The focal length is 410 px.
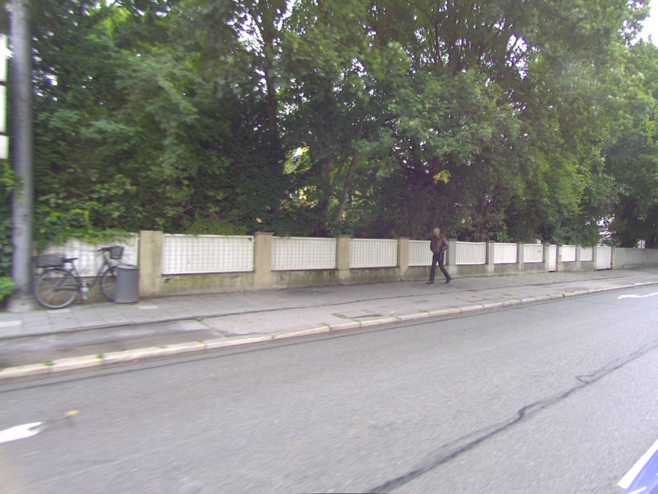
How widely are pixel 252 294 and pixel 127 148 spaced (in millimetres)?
4135

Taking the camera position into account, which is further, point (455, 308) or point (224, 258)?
point (224, 258)

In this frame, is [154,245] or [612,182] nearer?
[154,245]

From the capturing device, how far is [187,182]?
950 cm

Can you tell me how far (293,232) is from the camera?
11789 mm

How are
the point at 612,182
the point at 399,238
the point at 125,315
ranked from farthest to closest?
the point at 612,182, the point at 399,238, the point at 125,315

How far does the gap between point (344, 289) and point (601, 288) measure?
10918mm

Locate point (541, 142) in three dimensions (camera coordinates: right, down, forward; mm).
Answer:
(6756, -3189, 12646)

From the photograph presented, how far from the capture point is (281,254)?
37.7 feet

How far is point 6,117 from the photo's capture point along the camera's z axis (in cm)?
784

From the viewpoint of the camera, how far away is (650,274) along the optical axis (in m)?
23.3

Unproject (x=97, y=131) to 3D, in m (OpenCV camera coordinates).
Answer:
(-4.60, -2.22, 8.31)

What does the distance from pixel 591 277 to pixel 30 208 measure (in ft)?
71.1

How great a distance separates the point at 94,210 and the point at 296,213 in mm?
4942

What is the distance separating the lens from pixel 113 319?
713 centimetres

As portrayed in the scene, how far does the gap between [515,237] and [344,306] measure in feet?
42.9

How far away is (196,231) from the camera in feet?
32.8

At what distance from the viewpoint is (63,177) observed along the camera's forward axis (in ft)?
26.9

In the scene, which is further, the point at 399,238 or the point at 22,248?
the point at 399,238

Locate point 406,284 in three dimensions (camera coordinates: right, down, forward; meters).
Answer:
(2.51, 1.17, 13.16)

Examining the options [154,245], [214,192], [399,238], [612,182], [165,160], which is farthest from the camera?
[612,182]

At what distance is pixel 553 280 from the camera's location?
16772 millimetres

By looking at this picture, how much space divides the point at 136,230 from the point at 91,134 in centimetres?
207
